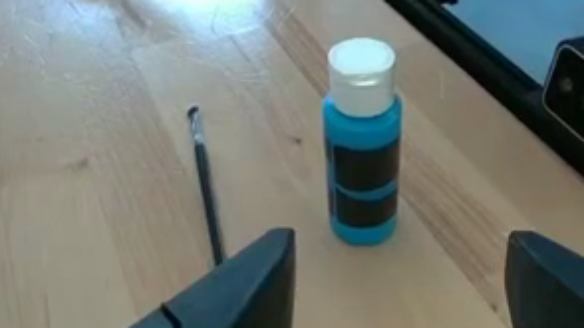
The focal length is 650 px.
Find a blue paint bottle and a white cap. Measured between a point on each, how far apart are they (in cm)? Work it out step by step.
Blue paint bottle: at (362, 102), depth ≈ 25.7 cm
White cap: at (362, 58), depth ≈ 25.6 cm
Offset in the image plane ≈ 1.7 cm
Depth offset = 25.7 - 25.6 = 0.1 cm
Total distance = √(offset in the image plane² + depth offset²) = √(1.7² + 0.1²) = 1.7 cm
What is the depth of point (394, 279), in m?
0.30
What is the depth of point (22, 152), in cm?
36.9
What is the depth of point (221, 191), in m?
0.34
